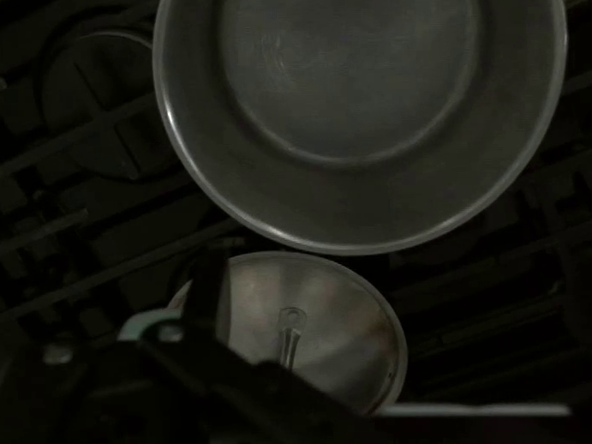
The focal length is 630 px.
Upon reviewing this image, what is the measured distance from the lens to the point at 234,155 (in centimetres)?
36.5

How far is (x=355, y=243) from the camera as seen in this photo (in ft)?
1.10

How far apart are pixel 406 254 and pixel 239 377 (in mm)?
374

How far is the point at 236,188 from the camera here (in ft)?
1.12

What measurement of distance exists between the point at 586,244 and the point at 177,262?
0.29 meters

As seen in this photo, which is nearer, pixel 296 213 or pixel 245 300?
pixel 296 213

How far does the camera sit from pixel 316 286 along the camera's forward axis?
1.518 ft

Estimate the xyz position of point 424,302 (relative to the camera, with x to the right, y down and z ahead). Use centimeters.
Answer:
(9.6, 6.0, 47.5)

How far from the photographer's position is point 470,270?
454 mm

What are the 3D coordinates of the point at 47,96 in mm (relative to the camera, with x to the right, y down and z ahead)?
(-168, -85, 418)

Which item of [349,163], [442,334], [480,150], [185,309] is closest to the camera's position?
[185,309]

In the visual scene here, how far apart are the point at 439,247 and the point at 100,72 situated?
26.4cm

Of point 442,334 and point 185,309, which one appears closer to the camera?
point 185,309

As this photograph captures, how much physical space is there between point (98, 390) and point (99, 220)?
1.193 feet

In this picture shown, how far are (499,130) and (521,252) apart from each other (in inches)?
5.26

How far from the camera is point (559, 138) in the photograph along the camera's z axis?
44.4 cm

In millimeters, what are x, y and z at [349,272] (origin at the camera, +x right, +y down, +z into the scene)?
(38, 36, 451)

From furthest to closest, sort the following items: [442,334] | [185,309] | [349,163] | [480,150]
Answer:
1. [442,334]
2. [349,163]
3. [480,150]
4. [185,309]

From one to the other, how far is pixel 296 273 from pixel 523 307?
168 mm

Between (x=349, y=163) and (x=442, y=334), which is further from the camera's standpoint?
(x=442, y=334)

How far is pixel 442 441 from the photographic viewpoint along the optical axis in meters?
0.09

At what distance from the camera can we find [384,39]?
378 millimetres

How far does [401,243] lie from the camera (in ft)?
1.07
